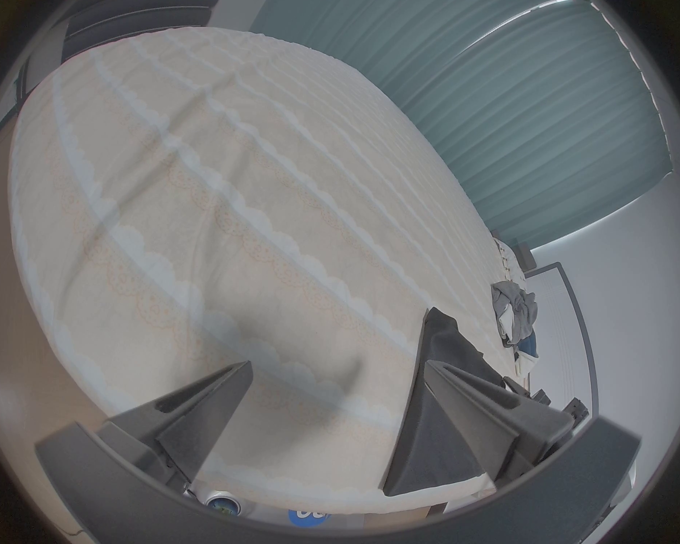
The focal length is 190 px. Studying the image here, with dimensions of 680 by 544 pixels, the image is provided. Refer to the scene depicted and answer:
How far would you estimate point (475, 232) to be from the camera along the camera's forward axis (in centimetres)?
70.1

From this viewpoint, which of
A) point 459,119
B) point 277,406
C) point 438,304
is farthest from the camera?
point 459,119

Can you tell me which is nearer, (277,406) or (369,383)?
(277,406)

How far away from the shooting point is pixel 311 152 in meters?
0.205

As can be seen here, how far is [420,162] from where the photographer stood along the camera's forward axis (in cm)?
52.1

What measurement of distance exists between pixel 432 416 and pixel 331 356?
0.425ft

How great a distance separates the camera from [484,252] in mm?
684

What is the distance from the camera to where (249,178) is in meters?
0.143

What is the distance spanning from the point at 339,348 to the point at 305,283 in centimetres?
5.6

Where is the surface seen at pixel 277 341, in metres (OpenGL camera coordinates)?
(-0.041, -0.045, -0.115)

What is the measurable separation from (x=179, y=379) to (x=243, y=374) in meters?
0.039

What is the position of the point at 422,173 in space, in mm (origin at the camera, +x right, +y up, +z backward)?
(232, 276, -469)

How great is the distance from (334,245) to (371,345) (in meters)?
0.098

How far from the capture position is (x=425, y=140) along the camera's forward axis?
89.5 cm

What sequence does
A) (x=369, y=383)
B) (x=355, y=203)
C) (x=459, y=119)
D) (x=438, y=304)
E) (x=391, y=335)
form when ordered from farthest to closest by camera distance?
1. (x=459, y=119)
2. (x=438, y=304)
3. (x=355, y=203)
4. (x=391, y=335)
5. (x=369, y=383)

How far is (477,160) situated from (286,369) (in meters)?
1.739

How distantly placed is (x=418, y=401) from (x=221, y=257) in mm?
210

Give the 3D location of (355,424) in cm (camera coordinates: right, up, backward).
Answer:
(1.3, -11.9, -12.2)

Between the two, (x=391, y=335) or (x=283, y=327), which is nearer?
(x=283, y=327)

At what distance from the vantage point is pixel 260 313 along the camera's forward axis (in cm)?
11.5

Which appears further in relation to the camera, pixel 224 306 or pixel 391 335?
pixel 391 335

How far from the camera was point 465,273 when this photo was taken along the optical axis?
0.398m

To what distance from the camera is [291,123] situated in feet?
0.665
